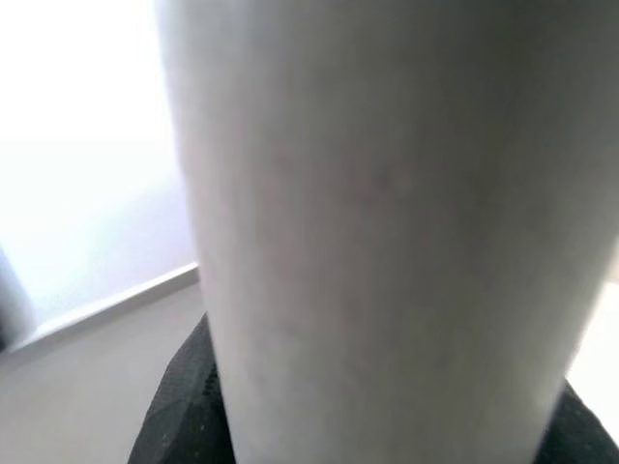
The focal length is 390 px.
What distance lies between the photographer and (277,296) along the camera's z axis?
2.13 inches

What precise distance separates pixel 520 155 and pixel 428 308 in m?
0.021

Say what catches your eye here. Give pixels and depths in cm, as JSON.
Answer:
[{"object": "leg", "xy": [387, 233], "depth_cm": 4.6}]

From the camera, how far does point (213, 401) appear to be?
2.64 inches

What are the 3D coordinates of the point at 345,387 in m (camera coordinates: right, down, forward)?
(0.005, 0.023, 0.057)

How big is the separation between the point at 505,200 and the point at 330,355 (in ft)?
0.100

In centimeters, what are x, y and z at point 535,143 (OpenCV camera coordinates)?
(2.5, -0.9, 4.2)

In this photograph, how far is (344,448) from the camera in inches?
2.40

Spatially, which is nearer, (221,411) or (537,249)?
(537,249)

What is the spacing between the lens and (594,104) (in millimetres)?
42

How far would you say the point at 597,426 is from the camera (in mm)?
66

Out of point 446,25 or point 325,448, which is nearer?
point 446,25

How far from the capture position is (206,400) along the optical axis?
0.066m

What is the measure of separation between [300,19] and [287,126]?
11mm

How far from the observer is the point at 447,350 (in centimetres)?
5.1

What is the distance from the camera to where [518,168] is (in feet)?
0.141
